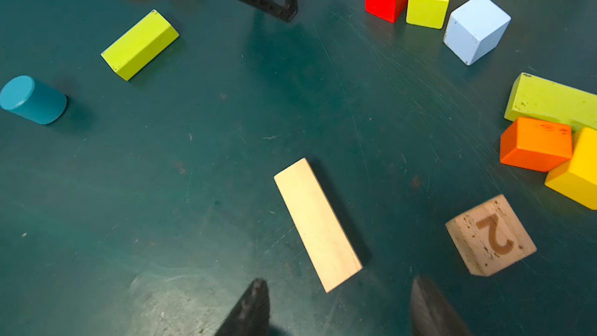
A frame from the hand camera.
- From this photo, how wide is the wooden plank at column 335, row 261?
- 1.0 inches
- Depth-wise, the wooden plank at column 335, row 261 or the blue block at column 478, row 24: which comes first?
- the wooden plank
